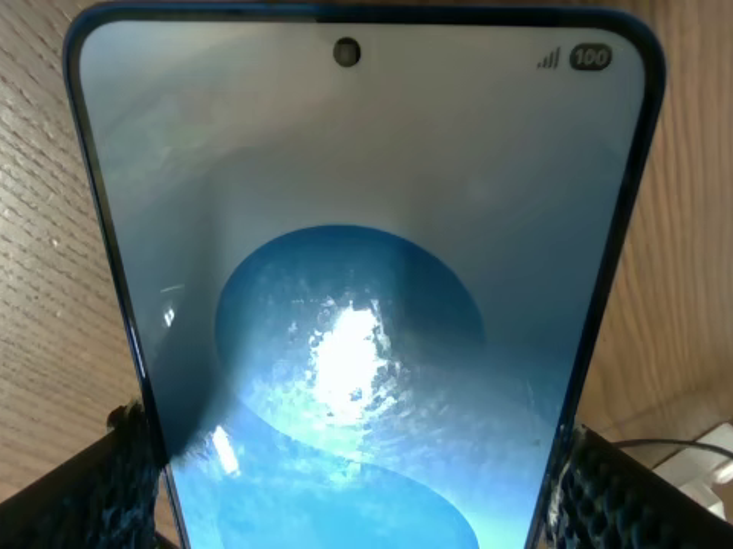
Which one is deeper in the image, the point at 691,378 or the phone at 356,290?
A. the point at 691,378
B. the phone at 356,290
A.
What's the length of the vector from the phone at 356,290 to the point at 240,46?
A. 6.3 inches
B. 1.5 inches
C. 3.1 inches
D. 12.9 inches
B.
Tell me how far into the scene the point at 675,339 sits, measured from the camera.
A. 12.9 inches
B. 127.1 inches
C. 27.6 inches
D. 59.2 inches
A.
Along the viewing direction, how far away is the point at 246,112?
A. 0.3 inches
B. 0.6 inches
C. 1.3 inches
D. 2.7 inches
D.
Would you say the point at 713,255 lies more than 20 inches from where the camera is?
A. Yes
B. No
B.
